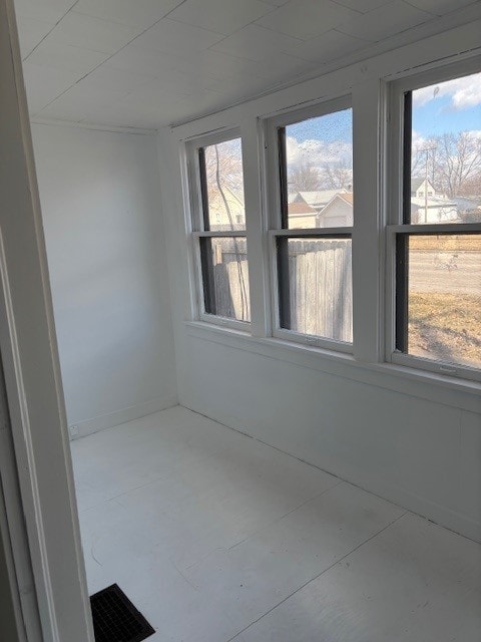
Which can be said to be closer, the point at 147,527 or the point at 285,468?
the point at 147,527

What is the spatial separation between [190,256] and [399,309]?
1849 millimetres

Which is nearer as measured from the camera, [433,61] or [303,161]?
[433,61]

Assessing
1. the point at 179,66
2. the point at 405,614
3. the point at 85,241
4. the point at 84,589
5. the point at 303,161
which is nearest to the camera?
the point at 84,589

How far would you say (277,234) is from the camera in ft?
9.78

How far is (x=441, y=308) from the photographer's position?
226 centimetres

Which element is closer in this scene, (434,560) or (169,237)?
(434,560)

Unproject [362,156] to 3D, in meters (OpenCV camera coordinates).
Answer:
(0.62, -0.84, 2.36)

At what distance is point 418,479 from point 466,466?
0.29 m

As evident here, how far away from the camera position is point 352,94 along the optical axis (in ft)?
7.73

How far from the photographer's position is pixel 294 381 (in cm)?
300

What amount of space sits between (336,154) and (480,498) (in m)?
1.91

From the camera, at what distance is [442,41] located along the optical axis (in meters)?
1.96

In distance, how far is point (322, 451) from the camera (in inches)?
114

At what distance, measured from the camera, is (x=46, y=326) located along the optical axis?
0.76 metres

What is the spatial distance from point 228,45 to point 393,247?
123 centimetres

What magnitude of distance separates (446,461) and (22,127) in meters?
2.29

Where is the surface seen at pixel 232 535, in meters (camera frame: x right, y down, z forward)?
(-0.04, 1.09, 2.36)

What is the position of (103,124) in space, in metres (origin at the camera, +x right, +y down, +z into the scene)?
(-1.00, -1.43, 3.37)

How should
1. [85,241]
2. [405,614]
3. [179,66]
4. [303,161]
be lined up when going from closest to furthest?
[405,614] < [179,66] < [303,161] < [85,241]

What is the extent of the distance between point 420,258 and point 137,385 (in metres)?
2.52

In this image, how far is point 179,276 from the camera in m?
3.84

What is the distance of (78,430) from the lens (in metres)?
3.58
